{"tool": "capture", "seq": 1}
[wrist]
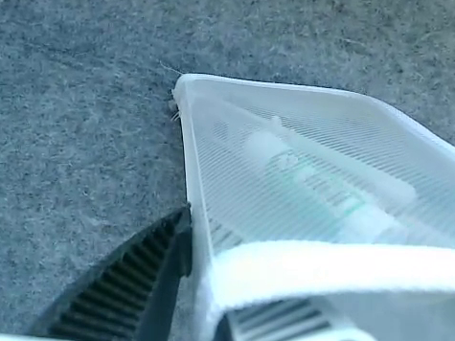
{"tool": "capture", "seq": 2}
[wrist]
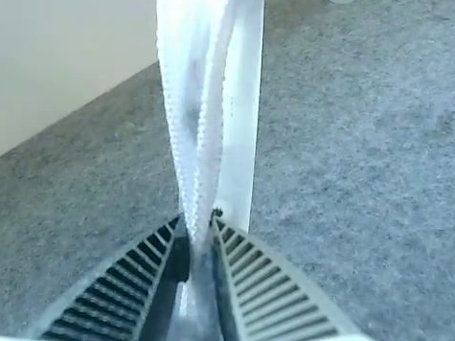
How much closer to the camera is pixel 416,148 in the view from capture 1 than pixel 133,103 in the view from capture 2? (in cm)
37.9
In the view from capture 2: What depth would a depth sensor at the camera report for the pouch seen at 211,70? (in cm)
12.9
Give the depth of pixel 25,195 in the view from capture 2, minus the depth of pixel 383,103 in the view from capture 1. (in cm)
26.6
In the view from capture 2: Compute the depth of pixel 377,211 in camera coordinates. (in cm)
36.4
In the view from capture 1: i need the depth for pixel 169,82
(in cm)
27.5
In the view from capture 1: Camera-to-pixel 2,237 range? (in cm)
25.1
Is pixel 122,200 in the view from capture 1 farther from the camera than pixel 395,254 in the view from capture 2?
No
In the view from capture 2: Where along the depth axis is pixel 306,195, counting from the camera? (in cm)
39.6
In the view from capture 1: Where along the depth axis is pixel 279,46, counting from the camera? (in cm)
28.6
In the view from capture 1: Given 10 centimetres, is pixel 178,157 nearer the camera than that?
No
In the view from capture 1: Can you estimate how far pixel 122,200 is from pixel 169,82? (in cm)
8.0
